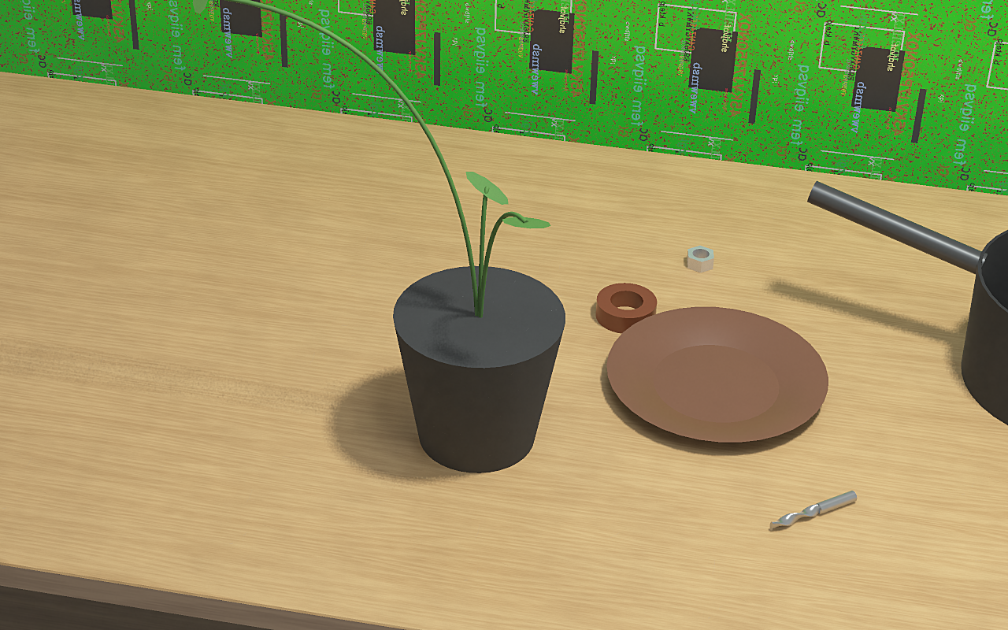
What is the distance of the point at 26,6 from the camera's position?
237.0cm

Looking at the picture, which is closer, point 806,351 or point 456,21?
point 806,351

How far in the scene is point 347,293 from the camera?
196.8 centimetres

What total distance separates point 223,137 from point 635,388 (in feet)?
2.038

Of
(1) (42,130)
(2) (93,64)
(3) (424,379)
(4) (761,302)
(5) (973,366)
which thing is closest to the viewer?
(3) (424,379)

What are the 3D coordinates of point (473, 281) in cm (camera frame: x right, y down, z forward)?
(-2.6, -2.8, 169.5)

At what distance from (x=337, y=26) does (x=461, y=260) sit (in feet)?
1.391

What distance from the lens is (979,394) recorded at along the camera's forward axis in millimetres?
1847

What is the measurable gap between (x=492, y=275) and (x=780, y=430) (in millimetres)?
293

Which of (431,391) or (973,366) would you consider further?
(973,366)

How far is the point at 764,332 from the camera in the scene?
6.267 feet

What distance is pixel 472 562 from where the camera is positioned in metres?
1.662

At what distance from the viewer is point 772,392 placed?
1.850 m

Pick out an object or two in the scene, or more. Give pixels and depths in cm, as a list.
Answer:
- nut (700, 259): 200.7 cm
- plate (717, 374): 187.0 cm

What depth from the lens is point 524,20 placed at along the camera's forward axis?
2.251 meters

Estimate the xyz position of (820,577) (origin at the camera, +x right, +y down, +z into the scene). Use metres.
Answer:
(0.262, 0.218, 1.658)

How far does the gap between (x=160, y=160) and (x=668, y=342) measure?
0.619 meters

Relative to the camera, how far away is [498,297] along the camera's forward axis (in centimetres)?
173.9
